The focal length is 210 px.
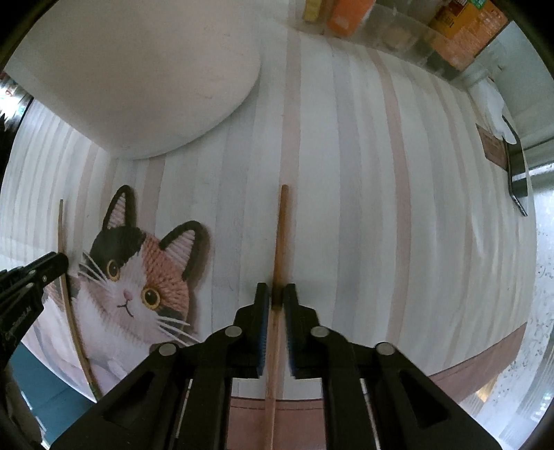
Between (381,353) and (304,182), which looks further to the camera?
(304,182)

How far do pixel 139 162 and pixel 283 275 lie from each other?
0.127 meters

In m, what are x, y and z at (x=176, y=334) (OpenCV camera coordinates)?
(-0.066, 0.065, 0.118)

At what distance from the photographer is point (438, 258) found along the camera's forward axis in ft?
0.420

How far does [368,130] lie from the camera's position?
5.17 inches

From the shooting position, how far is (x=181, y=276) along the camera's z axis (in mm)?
120

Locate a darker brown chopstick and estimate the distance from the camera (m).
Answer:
(281, 225), 0.125 m

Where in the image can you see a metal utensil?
(517,172)

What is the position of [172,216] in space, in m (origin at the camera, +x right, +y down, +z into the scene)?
(-0.066, -0.012, 0.122)

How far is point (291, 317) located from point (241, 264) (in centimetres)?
4.8

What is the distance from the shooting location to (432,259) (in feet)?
0.420

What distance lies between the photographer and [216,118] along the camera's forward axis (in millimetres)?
114

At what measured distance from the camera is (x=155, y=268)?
0.393 ft

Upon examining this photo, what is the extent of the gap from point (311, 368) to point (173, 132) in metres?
0.133

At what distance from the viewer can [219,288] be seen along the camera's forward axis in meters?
0.121

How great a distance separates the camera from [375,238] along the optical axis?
12.7 centimetres

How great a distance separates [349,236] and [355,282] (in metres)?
0.029

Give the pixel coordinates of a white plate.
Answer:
[138,69]
